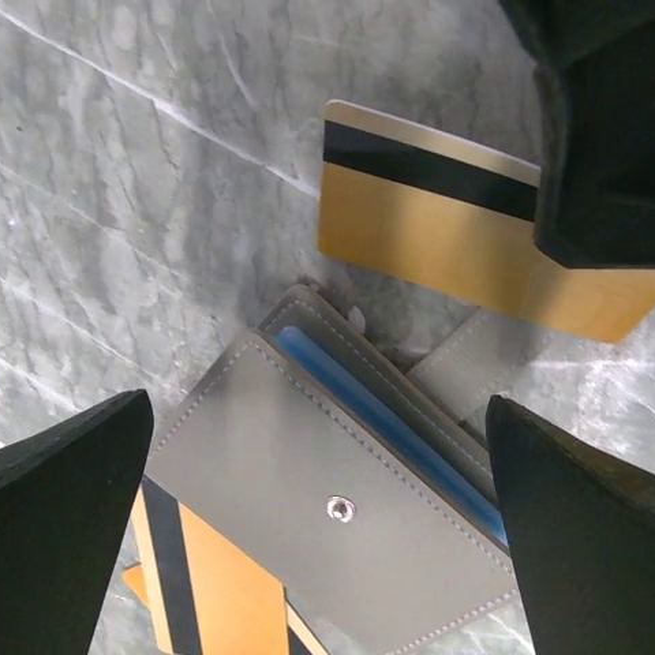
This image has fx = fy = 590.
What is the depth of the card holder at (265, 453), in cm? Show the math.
Physical size ≈ 10.6 cm
Edges: (213, 367), (481, 614)
Size in the image = √((481 - 213)² + (614 - 367)²) = 364 px
Distance from the camera = focal length × physical size / size in the image = 590 × 10.6 / 364 = 17.2 cm
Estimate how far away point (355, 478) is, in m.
0.165
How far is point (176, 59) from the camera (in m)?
0.152
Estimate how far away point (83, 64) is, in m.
0.156
